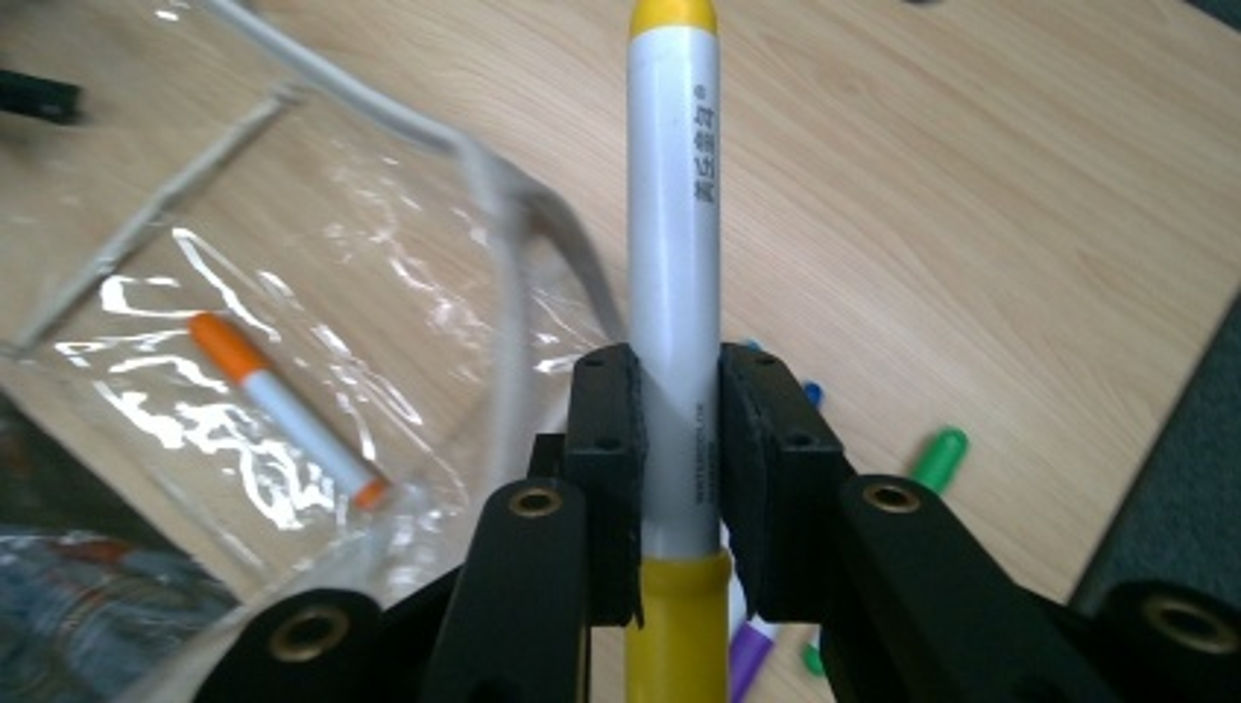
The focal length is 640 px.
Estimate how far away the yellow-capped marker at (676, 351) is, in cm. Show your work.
Real size ≈ 1.4 cm
Endpoints: (636, 351), (718, 351)
Apparent size = 718 − 636 = 82 px
Distance = focal length × real size / apparent size = 640 × 1.4 / 82 = 10.9 cm
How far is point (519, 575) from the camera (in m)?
0.061
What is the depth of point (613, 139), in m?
0.361
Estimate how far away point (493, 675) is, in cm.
4.9
